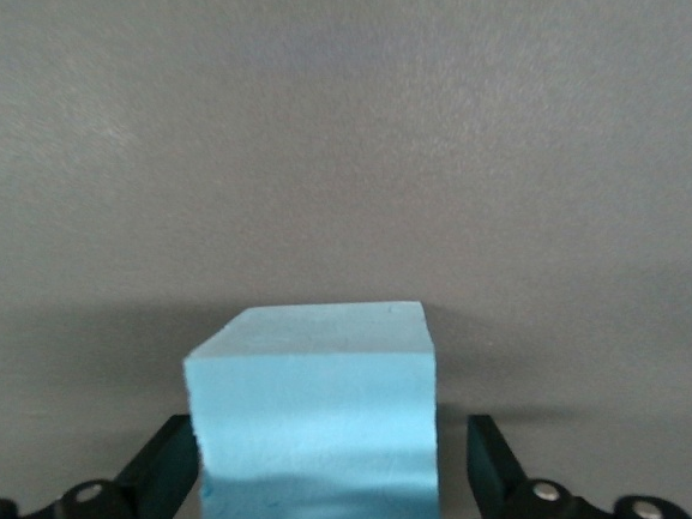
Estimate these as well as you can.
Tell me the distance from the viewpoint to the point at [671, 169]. approx. 15.5 cm
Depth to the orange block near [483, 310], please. not found
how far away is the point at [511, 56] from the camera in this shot approx. 15.4 cm
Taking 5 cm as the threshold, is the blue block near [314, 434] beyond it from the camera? yes
